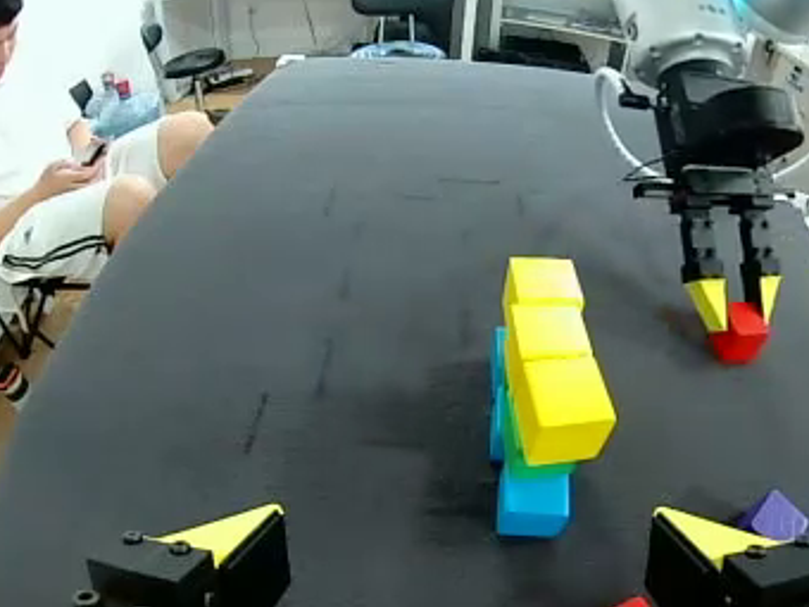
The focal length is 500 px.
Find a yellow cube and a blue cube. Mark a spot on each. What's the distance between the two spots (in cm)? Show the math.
Yellow cube: at (562, 403), depth ≈ 18.2 cm
Blue cube: at (529, 501), depth ≈ 21.6 cm
Difference across the image ≈ 5.0 cm
Depth difference = 21.6 − 18.2 = 3.4 cm
Total distance = √(difference across the image² + depth difference²) = √(5.0² + 3.4²) = 6.0 cm
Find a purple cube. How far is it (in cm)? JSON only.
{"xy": [772, 517], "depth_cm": 21.1}
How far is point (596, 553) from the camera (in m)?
0.23
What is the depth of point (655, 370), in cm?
31.1
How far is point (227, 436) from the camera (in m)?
0.26
